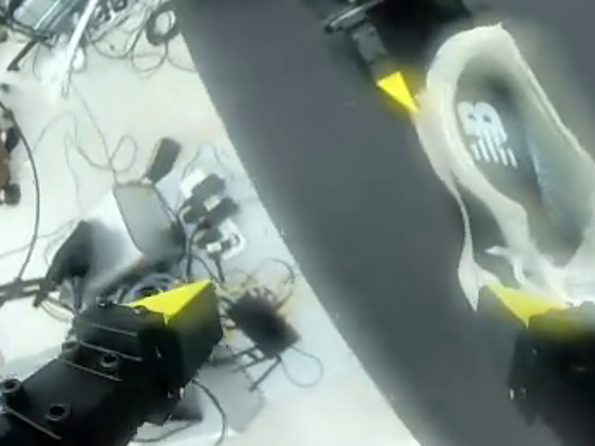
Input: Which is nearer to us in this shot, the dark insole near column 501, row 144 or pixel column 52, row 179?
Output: The dark insole near column 501, row 144.
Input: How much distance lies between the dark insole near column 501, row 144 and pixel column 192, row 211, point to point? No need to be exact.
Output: Approx. 92 cm.
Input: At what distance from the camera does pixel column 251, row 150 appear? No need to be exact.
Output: Approx. 33 cm.
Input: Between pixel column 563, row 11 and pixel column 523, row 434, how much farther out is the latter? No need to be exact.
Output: Approx. 4 cm.
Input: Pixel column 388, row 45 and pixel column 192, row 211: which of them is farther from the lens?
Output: Pixel column 192, row 211.
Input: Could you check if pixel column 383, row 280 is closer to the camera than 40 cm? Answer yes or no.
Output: Yes.
